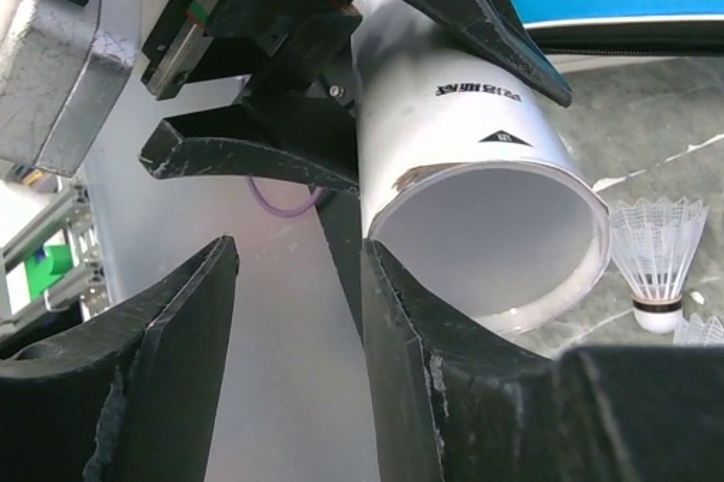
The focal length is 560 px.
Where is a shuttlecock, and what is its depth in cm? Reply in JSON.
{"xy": [655, 235], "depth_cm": 34.3}
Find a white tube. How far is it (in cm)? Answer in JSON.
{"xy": [477, 195], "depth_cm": 15.6}
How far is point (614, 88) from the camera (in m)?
0.374
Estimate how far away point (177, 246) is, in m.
0.669
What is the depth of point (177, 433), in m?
0.092
